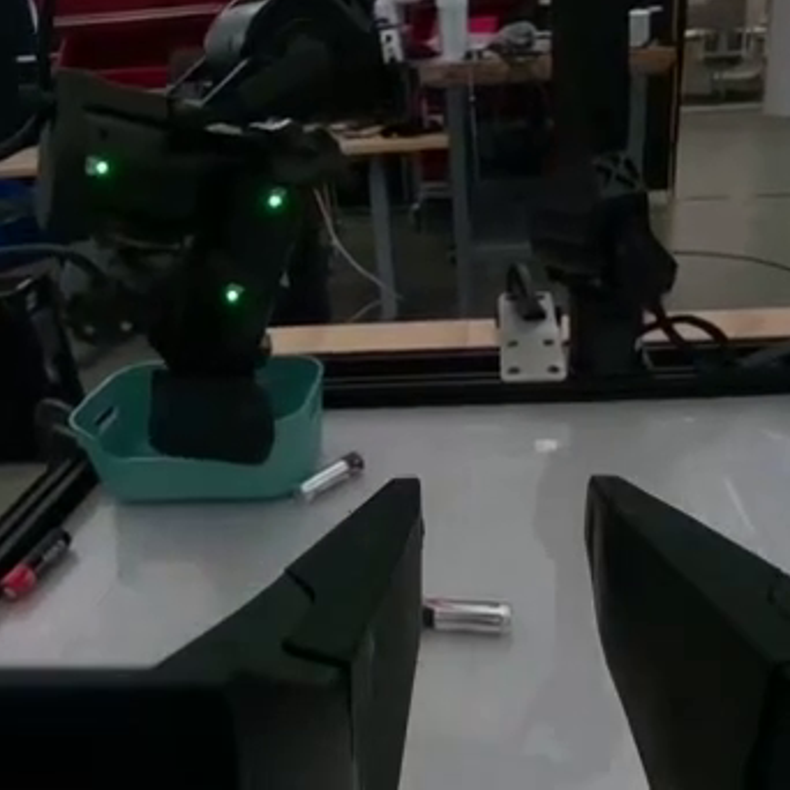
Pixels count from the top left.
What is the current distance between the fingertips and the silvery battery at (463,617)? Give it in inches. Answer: That's about 10.5 in.
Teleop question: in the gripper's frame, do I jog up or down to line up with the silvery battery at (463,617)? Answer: It's down.
